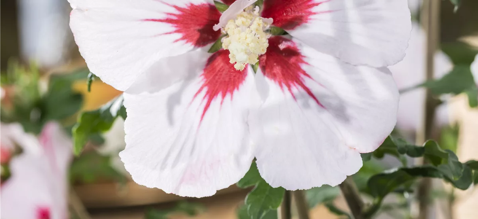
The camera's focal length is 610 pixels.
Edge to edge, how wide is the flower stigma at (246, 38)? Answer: 0.014m
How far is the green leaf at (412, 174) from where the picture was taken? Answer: 0.206m
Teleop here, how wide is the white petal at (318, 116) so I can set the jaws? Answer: 0.043m
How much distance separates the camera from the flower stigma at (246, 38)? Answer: 0.175m
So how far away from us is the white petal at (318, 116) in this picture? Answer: 0.166m
